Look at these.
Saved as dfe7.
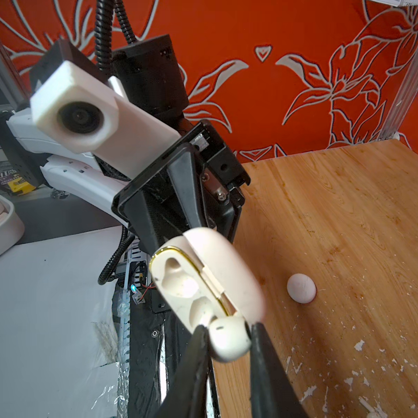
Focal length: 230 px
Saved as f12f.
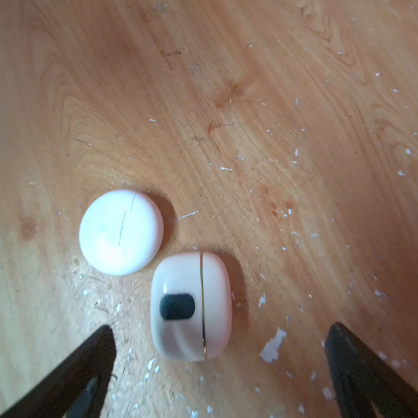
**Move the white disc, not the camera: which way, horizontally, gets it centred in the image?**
right

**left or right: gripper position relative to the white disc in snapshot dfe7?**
left

